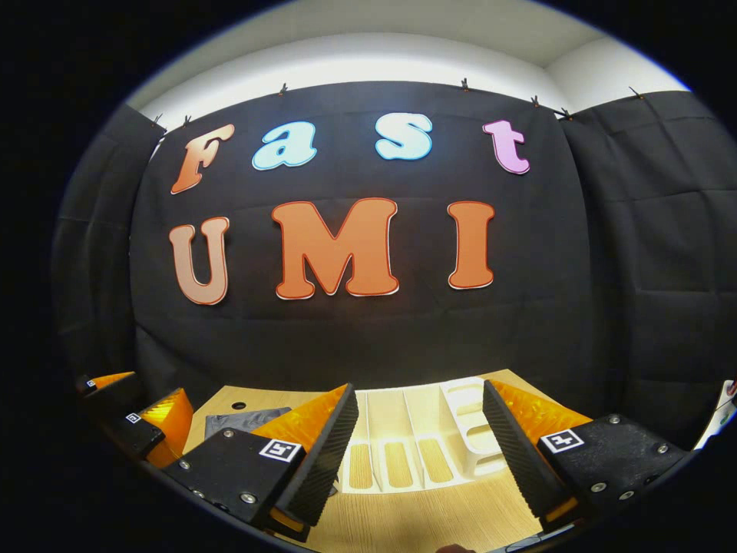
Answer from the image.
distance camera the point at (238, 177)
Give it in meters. The depth is 0.618 meters.
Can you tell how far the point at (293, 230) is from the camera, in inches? Estimated at 25.8 inches.
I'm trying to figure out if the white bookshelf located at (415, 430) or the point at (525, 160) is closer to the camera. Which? Looks like the white bookshelf located at (415, 430).
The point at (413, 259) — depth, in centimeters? Close to 69.6 centimeters.
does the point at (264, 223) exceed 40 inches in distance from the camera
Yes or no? no
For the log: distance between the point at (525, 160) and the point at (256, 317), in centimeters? Around 113.0 centimeters.
